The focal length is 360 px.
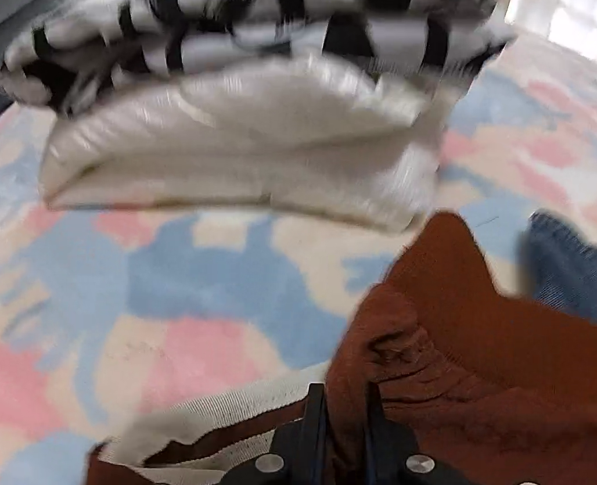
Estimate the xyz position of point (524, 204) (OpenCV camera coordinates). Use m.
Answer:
(0.163, -0.034, 0.225)

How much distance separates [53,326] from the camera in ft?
0.516

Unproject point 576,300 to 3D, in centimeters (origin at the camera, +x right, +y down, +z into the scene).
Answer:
(15.2, 2.5, 15.2)

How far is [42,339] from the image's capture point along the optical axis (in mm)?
151

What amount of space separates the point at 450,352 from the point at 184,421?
104 mm

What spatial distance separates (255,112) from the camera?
0.164 m

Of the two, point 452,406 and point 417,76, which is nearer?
point 452,406

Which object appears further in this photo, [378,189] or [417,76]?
[378,189]

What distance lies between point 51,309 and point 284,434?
0.160 meters

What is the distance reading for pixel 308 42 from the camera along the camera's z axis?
14.5 cm

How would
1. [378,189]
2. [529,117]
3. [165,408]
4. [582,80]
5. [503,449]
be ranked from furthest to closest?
[582,80] → [529,117] → [378,189] → [165,408] → [503,449]

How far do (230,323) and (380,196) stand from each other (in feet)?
0.340

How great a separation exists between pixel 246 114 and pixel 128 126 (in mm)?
72

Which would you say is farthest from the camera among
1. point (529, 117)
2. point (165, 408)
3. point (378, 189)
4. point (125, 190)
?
point (529, 117)

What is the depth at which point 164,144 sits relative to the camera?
0.612 ft

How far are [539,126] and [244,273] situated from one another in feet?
1.159

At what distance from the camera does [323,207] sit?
202mm

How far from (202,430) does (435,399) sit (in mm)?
86

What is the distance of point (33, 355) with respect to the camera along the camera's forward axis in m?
0.144

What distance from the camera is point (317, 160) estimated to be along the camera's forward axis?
0.622ft

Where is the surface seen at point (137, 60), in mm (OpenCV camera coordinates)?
(-86, -99, 159)

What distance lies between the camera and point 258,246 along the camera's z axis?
0.194 metres

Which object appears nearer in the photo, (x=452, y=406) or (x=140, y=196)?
(x=452, y=406)
